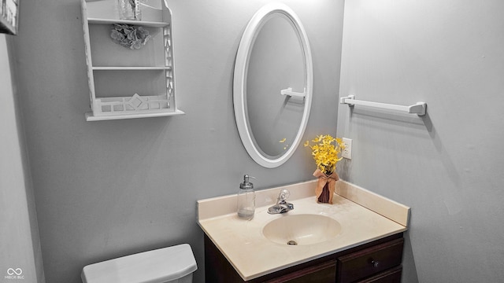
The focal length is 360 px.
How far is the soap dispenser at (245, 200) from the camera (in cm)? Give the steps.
Endpoints: (246, 174), (246, 219)
Physical size ≈ 21.2 cm
Apparent size = 219 - 174 = 45 px
Distance from the camera = focal length · physical size / apparent size = 360 · 21.2 / 45 = 169.6 cm
